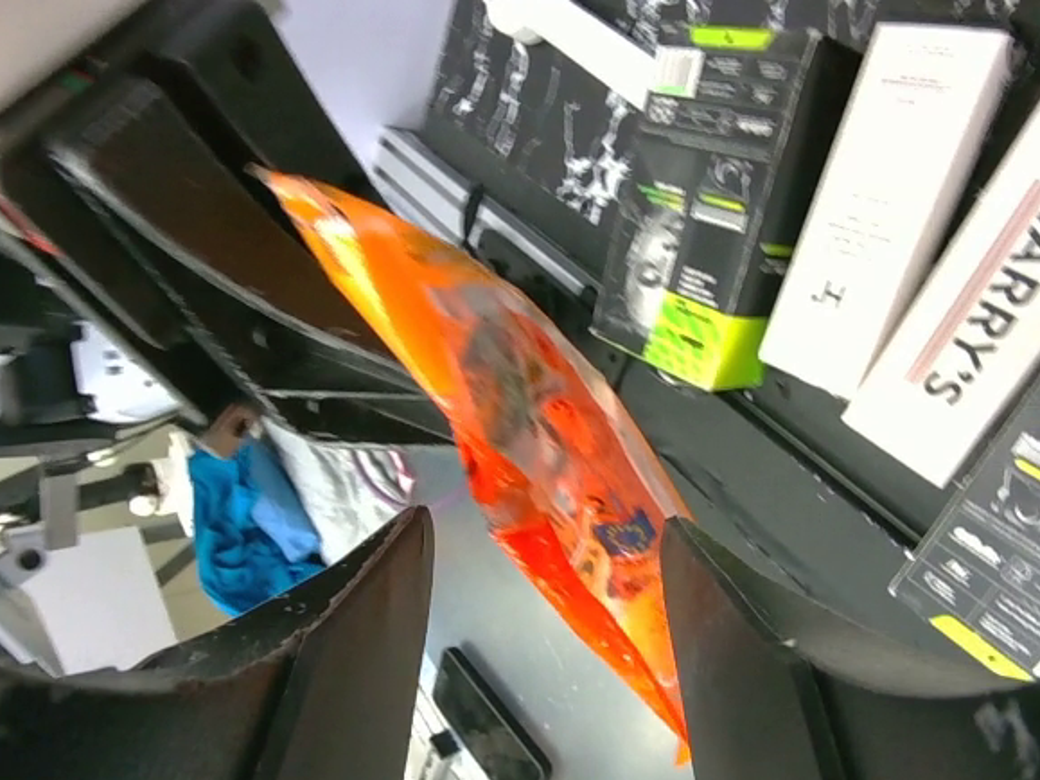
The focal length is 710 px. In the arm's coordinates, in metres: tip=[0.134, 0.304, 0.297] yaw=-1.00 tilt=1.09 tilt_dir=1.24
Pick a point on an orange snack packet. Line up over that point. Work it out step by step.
Orange snack packet: at (573, 495)
Spot straight below the gripper: (617, 515)
Offset right in the picture ≈ -0.005 m
Offset up in the picture ≈ 0.005 m
Picture right, in the arm's axes = (cos(yaw), sin(yaw)) = (cos(-1.00), sin(-1.00)) = (0.540, -0.841)
Picture up, in the arm's axes = (-sin(yaw), cos(yaw)) = (0.841, 0.540)
Move = offset right × picture right + offset up × picture up = -0.005 × (0.540, -0.841) + 0.005 × (0.841, 0.540) = (0.002, 0.007) m
New position = tip + move = (0.134, 0.304) + (0.002, 0.007) = (0.136, 0.311) m
Length of the move = √(0.002² + 0.007²) = 0.007 m
Lined up before the move (within 0.02 m)? 0.007 < 0.02, so yes
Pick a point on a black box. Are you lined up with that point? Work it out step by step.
Black box: at (746, 103)
Spot straight below the gripper: (617, 515)
Offset right in the picture ≈ -0.104 m (measured parallel to the ground, though from here the point appears right of the landing spot)
Offset up in the picture ≈ 0.165 m
Picture right, in the arm's axes = (cos(yaw), sin(yaw)) = (cos(-1.00), sin(-1.00)) = (0.540, -0.841)
Picture up, in the arm's axes = (-sin(yaw), cos(yaw)) = (0.841, 0.540)
Move = offset right × picture right + offset up × picture up = -0.104 × (0.540, -0.841) + 0.165 × (0.841, 0.540) = (0.083, 0.177) m
New position = tip + move = (0.134, 0.304) + (0.083, 0.177) = (0.217, 0.481) m
Length of the move = √(0.083² + 0.177²) = 0.195 m
Lined up (within 0.02 m)? 0.195 ≥ 0.02, so no
